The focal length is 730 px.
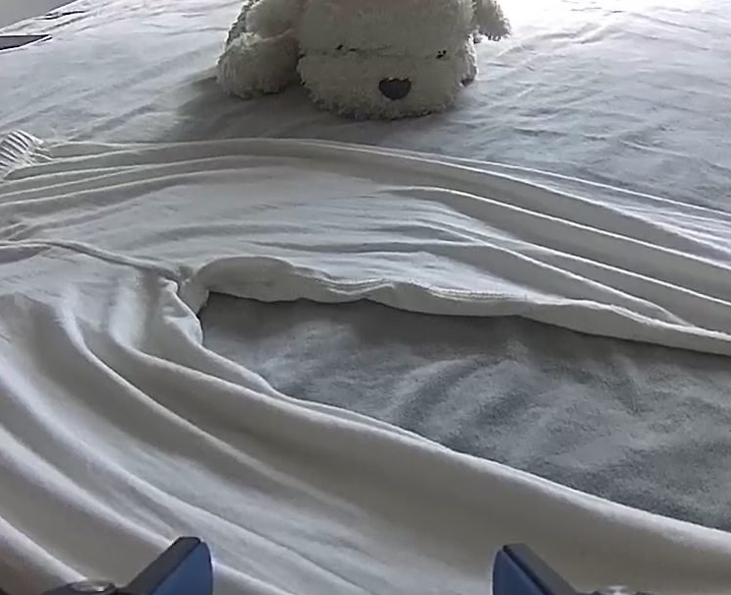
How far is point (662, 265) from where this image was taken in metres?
0.303

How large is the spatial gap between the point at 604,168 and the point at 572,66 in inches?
9.91

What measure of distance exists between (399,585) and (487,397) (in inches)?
3.22

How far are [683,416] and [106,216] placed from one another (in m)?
0.294

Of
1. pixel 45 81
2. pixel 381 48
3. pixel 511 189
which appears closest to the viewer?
pixel 511 189

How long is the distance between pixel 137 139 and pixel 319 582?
0.399 meters

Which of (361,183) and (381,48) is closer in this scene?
(361,183)

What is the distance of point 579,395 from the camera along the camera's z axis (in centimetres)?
23.9

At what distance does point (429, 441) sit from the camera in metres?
0.210

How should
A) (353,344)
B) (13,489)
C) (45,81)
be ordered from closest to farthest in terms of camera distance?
(13,489)
(353,344)
(45,81)

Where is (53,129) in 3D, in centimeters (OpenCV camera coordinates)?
(-24.8, -14.0, 54.0)

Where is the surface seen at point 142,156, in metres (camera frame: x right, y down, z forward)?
(-0.139, -0.091, 0.441)

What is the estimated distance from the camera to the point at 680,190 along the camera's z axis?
383 mm

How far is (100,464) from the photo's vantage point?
211 millimetres

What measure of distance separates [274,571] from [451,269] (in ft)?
0.531

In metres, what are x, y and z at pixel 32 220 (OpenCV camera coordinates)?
(-0.184, -0.046, 0.377)

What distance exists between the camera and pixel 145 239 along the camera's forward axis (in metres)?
0.344

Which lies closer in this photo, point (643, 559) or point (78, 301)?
point (643, 559)

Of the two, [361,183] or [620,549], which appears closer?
[620,549]

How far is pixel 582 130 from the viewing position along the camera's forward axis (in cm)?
46.9

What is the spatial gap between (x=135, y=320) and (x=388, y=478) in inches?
5.17

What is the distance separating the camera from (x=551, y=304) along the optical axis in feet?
0.896

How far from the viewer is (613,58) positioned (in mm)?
645
